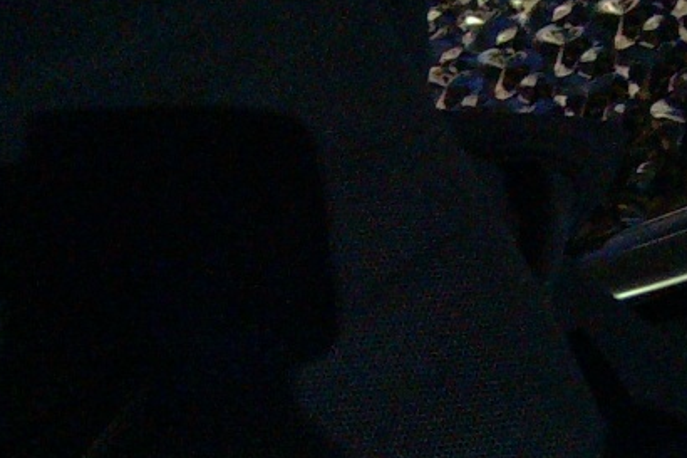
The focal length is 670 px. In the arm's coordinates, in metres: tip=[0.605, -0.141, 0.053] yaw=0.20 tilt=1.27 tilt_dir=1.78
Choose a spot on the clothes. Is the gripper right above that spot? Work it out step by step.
Clothes: pixel (392, 353)
Where the gripper would land: (442, 381)
Error right in the image: about -0.008 m
Error up in the image: about 0.002 m
Image right, in the arm's axes = (cos(yaw), sin(yaw)) = (cos(0.20), sin(0.20)) = (0.980, 0.199)
Image up, in the arm's axes = (-sin(yaw), cos(yaw)) = (-0.199, 0.980)
Move = error right * image right + error up * image up = -0.008 * (0.980, 0.199) + 0.002 * (-0.199, 0.980) = (-0.008, 0.000) m
Target = tip + move = (0.605, -0.141) + (-0.008, 0.000) = (0.597, -0.141) m
Length of the move = sqrt((-0.008)^2 + 0.000^2) = 0.008 m
Lined up (within 0.02 m)? 0.008 < 0.02, so yes
